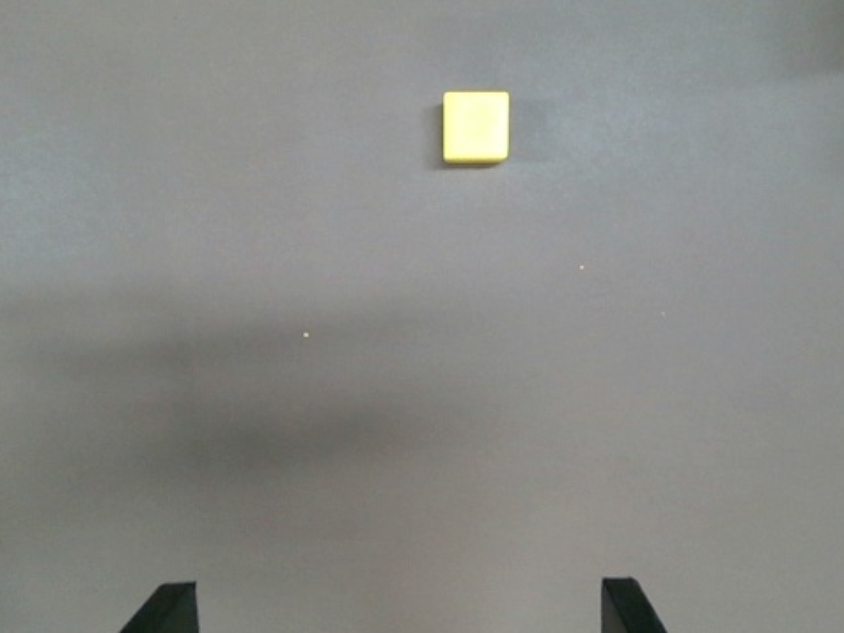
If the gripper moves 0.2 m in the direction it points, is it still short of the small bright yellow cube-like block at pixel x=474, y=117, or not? yes
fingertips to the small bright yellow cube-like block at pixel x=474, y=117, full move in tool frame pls right 0.036 m, up 0.188 m, forward 0.381 m
